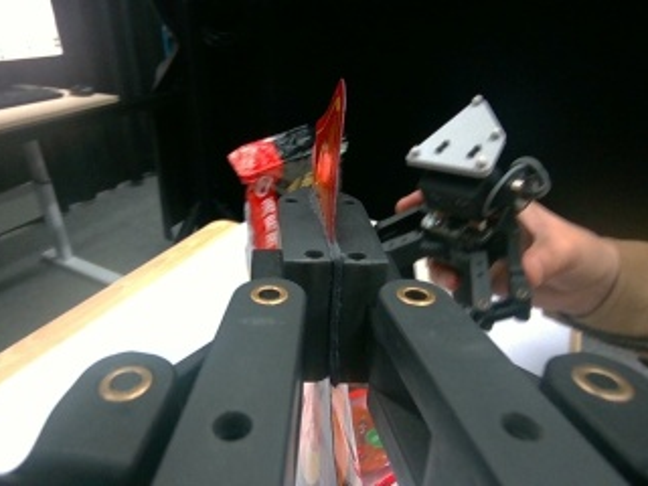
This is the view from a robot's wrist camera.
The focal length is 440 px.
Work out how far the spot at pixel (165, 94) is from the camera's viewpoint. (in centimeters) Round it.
141
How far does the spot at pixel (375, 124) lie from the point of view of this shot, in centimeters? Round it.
124
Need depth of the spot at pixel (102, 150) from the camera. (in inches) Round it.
96
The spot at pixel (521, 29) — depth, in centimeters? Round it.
96
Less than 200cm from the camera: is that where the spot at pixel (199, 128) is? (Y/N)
Y.
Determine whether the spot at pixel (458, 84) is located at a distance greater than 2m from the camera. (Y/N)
N.
